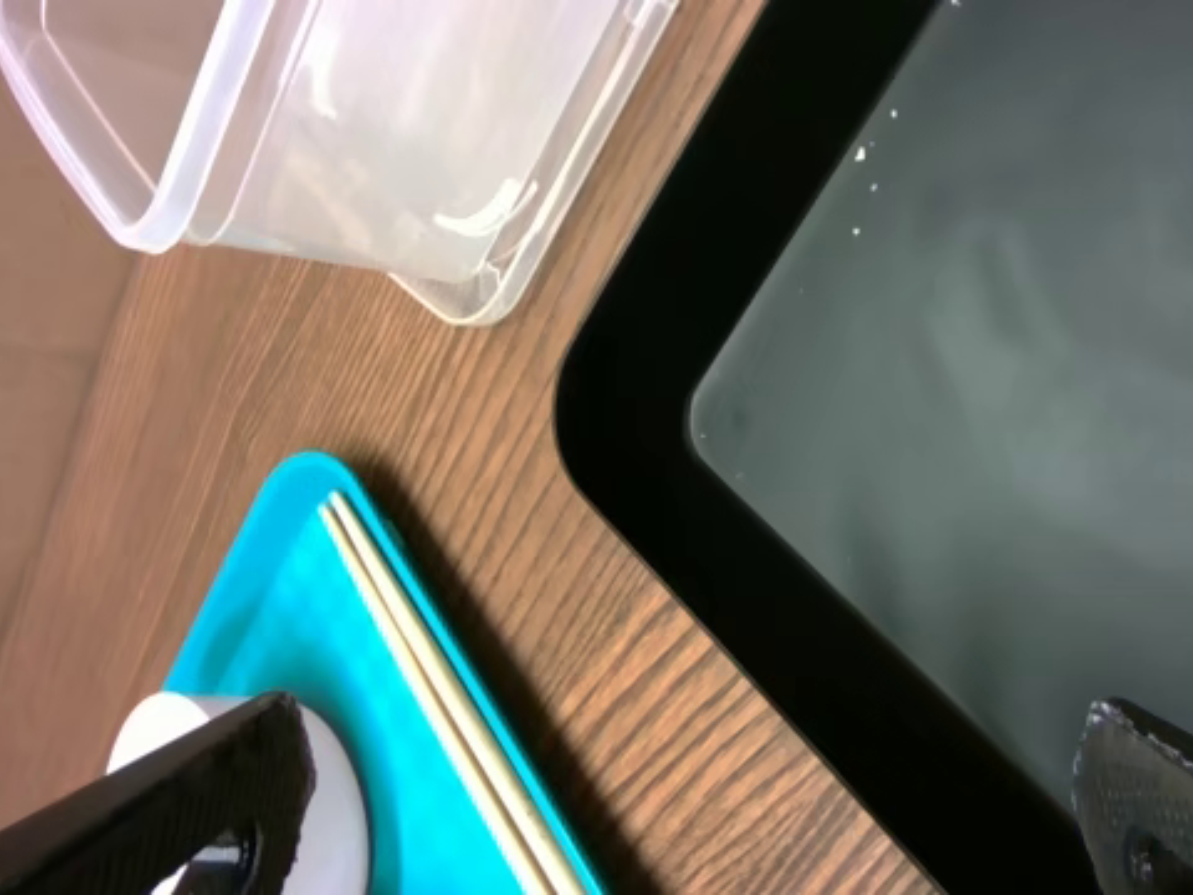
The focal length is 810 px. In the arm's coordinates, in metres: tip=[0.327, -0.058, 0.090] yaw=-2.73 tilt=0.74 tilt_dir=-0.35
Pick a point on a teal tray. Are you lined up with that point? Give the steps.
Teal tray: at (284, 635)
Going straight down, the gripper lands at: (944, 623)
Error right in the picture ≈ -0.272 m
Error up in the picture ≈ -0.032 m
Picture right, in the arm's axes = (cos(yaw), sin(yaw)) = (cos(-2.73), sin(-2.73)) = (-0.916, -0.400)
Picture up, in the arm's axes = (-sin(yaw), cos(yaw)) = (0.400, -0.916)
Move = error right × picture right + error up × picture up = -0.272 × (-0.916, -0.400) + (-0.032) × (0.400, -0.916) = (0.236, 0.138) m
Target = tip + move = (0.327, -0.058) + (0.236, 0.138) = (0.563, 0.080) m
Length of the move = √(0.236² + 0.138²) = 0.273 m
Lined up (within 0.02 m)? 0.273 ≥ 0.02, so no
